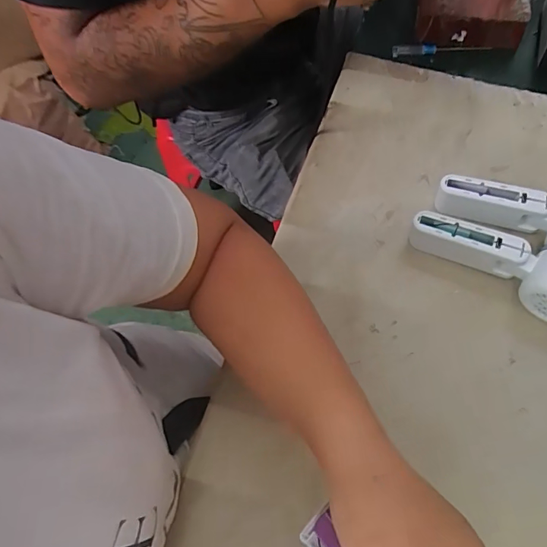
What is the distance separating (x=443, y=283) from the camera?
1.251 ft

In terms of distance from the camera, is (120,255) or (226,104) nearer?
(120,255)

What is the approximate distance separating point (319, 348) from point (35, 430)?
0.142m

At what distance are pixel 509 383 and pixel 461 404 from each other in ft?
0.156

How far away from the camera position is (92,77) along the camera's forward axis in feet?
1.502

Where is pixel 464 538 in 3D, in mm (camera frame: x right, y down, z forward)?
(93, 127, 200)

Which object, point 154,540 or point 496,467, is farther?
point 496,467

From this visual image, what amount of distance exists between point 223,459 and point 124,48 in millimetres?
373

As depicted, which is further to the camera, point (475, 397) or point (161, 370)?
point (161, 370)

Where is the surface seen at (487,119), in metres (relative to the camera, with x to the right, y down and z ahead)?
(0.245, -0.176, 0.454)

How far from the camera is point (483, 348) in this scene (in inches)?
13.95

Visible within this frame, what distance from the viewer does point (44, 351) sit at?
219 mm

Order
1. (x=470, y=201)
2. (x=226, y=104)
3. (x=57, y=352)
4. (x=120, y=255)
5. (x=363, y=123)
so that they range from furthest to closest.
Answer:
1. (x=226, y=104)
2. (x=363, y=123)
3. (x=470, y=201)
4. (x=120, y=255)
5. (x=57, y=352)

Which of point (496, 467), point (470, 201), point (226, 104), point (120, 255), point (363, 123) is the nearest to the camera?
point (120, 255)

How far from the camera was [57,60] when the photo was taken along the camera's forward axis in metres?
0.455

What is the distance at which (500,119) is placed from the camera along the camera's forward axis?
44.9cm

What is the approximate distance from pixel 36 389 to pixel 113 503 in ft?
0.213

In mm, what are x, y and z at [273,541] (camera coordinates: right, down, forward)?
(5, 193, 329)

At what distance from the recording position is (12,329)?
0.206 metres

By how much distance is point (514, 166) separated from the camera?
1.364ft

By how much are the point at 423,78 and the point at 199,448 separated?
449 mm

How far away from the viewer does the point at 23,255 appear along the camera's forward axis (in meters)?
0.211

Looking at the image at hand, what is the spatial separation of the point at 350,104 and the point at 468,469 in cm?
38.7
